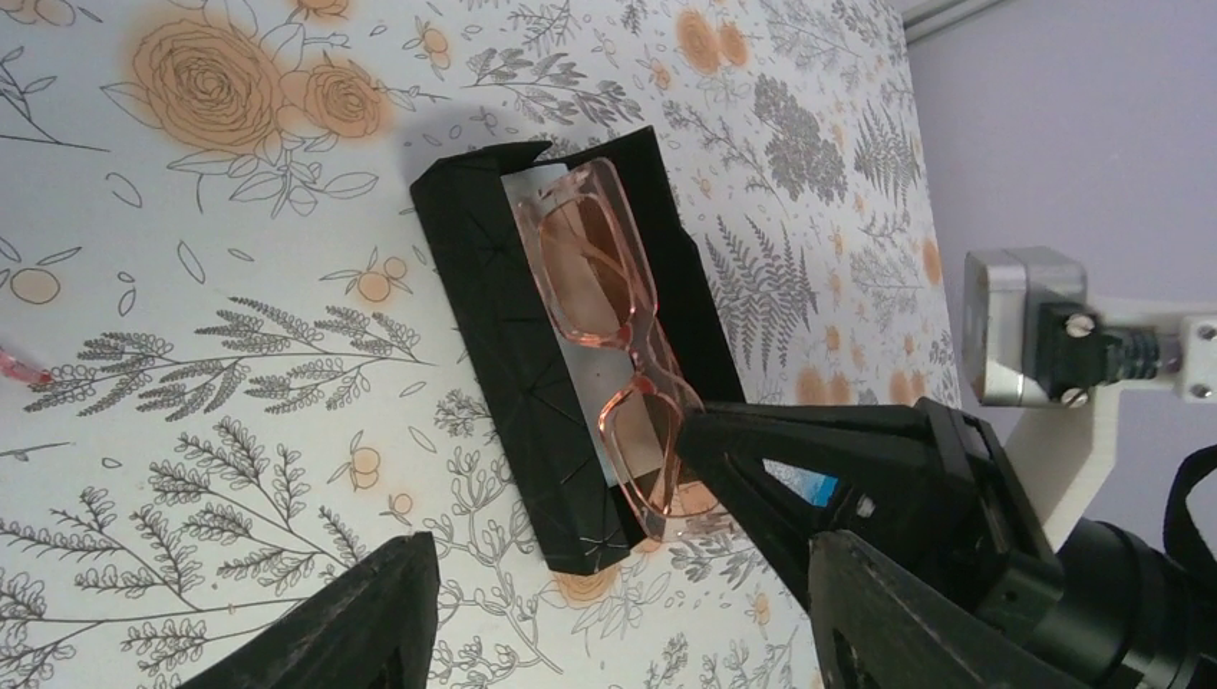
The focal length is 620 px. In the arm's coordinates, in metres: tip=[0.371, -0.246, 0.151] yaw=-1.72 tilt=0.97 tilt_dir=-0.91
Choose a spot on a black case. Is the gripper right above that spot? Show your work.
Black case: at (584, 524)
Going straight down, the gripper lands at: (307, 521)
Error right in the picture ~ 0.089 m
Error up in the picture ~ -0.004 m
Picture right, in the arm's axes = (cos(yaw), sin(yaw)) = (cos(-1.72), sin(-1.72)) = (-0.149, -0.989)
Picture up, in the arm's axes = (-sin(yaw), cos(yaw)) = (0.989, -0.149)
Move = error right * picture right + error up * picture up = 0.089 * (-0.149, -0.989) + (-0.004) * (0.989, -0.149) = (-0.017, -0.087) m
Target = tip + move = (0.371, -0.246) + (-0.017, -0.087) = (0.354, -0.333) m
Distance to move = sqrt((-0.017)**2 + (-0.087)**2) = 0.089 m
Lined up (within 0.02 m)? 0.089 >= 0.02, so no
